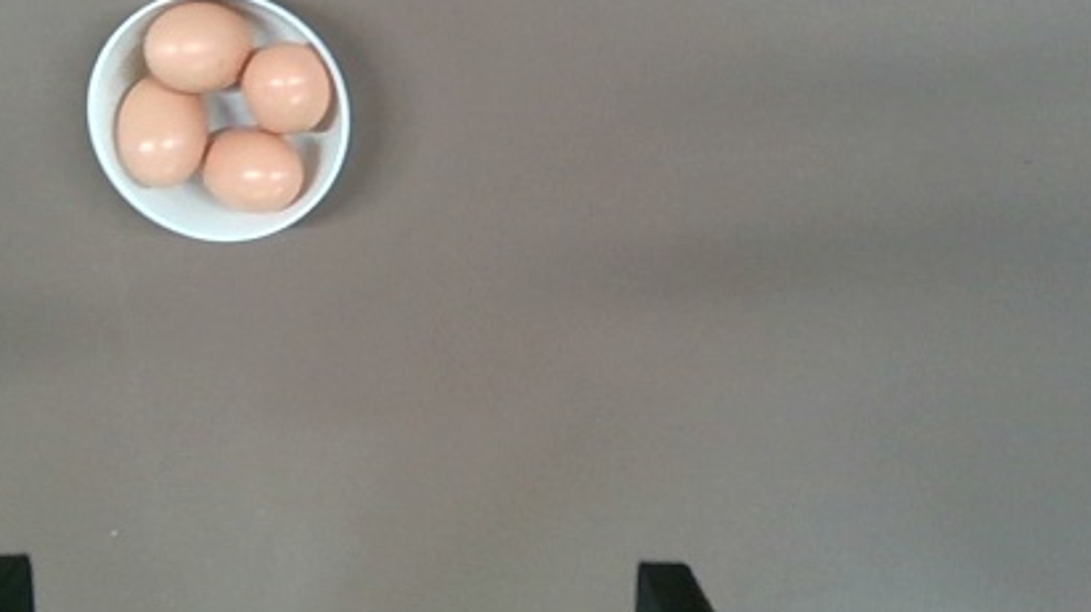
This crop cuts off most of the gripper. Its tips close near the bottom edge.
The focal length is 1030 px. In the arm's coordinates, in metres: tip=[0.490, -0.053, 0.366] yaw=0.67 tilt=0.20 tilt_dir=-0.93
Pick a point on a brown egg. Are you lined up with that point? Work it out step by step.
Brown egg: pixel (255, 173)
Going straight down, the gripper lands at: (386, 99)
Error right in the image ≈ -0.061 m
Error up in the image ≈ -0.026 m
Image right, in the arm's axes = (cos(yaw), sin(yaw)) = (cos(0.67), sin(0.67)) = (0.784, 0.621)
Image up, in the arm's axes = (-sin(yaw), cos(yaw)) = (-0.621, 0.784)
Move = error right * image right + error up * image up = -0.061 * (0.784, 0.621) + (-0.026) * (-0.621, 0.784) = (-0.032, -0.058) m
Goal = tip + move = (0.490, -0.053) + (-0.032, -0.058) = (0.458, -0.111) m
Length of the move = sqrt((-0.032)^2 + (-0.058)^2) = 0.066 m
Lined up (within 0.02 m)? 0.066 >= 0.02, so no
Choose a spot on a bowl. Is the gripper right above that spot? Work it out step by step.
Bowl: pixel (184, 207)
Going straight down, the gripper lands at: (386, 99)
Error right in the image ≈ -0.098 m
Error up in the image ≈ -0.045 m
Image right, in the arm's axes = (cos(yaw), sin(yaw)) = (cos(0.67), sin(0.67)) = (0.784, 0.621)
Image up, in the arm's axes = (-sin(yaw), cos(yaw)) = (-0.621, 0.784)
Move = error right * image right + error up * image up = -0.098 * (0.784, 0.621) + (-0.045) * (-0.621, 0.784) = (-0.049, -0.096) m
Goal = tip + move = (0.490, -0.053) + (-0.049, -0.096) = (0.441, -0.149) m
Length of the move = sqrt((-0.049)^2 + (-0.096)^2) = 0.108 m
Lined up (within 0.02 m)? 0.108 >= 0.02, so no
